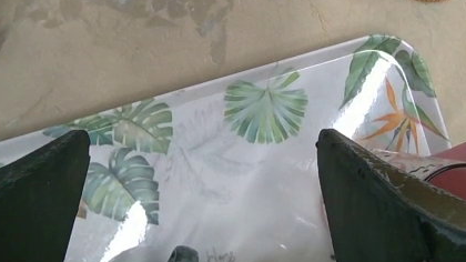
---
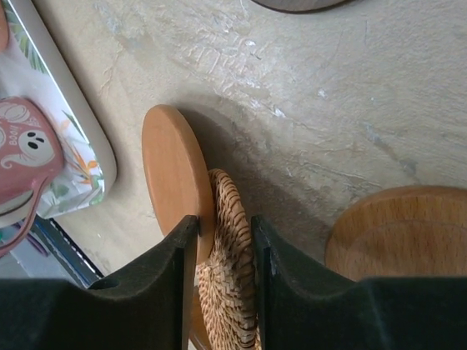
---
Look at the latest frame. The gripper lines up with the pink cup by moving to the left.
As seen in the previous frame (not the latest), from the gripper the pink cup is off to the right.
